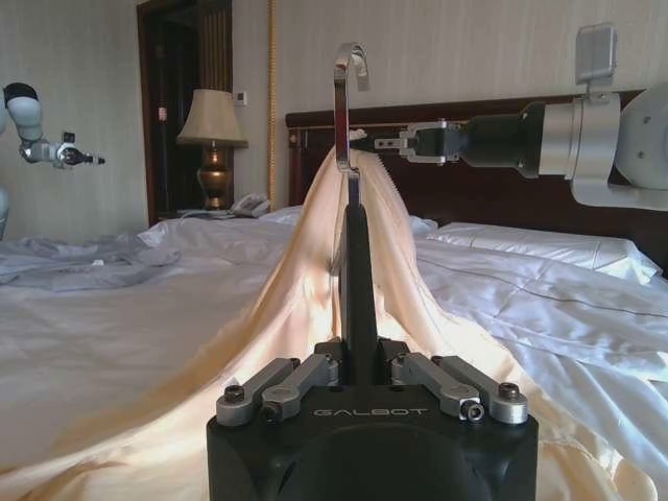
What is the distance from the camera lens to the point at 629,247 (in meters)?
1.298

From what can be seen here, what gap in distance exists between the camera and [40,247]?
3.617 ft

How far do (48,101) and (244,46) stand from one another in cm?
152.9

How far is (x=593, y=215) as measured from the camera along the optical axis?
1549mm

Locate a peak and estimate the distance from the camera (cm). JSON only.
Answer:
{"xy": [370, 167], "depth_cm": 41.1}

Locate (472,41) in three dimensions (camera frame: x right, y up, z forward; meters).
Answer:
(0.594, 0.938, 1.782)

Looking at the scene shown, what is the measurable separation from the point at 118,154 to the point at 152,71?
0.738m

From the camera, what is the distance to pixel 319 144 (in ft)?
7.533

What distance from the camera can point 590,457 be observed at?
355mm

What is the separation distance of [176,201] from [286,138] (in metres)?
1.624

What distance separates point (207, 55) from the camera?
2.804 m

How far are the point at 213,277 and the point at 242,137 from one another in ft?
5.681

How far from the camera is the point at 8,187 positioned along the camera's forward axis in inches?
111.41

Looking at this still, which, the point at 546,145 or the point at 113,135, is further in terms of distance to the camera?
the point at 113,135

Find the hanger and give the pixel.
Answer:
(357,283)

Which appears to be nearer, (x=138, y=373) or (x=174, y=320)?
(x=138, y=373)

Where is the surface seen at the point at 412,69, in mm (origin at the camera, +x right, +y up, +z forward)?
(367, 894, 1960)

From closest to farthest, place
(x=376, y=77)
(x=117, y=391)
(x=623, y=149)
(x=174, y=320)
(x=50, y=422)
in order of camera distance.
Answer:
(x=623, y=149), (x=50, y=422), (x=117, y=391), (x=174, y=320), (x=376, y=77)

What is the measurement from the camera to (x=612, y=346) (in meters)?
0.663
